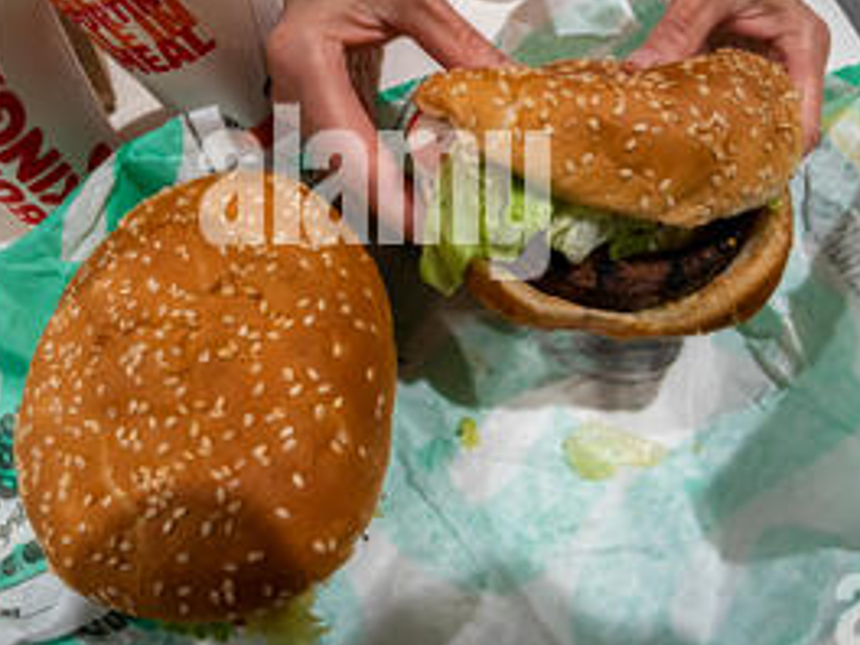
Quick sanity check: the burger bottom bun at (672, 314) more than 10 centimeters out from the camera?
Yes
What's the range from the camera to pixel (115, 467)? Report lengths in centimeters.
28.8 centimeters
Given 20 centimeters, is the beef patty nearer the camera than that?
No
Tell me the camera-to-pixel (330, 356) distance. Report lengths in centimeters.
30.1 centimeters
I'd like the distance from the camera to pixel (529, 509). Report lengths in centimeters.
34.2 centimeters
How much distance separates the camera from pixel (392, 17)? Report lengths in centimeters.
37.7 centimeters
